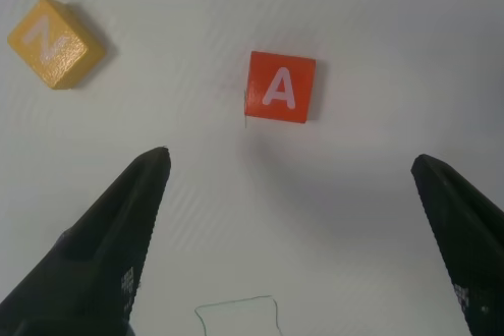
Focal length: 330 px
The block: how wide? Approximately 3.0 cm.
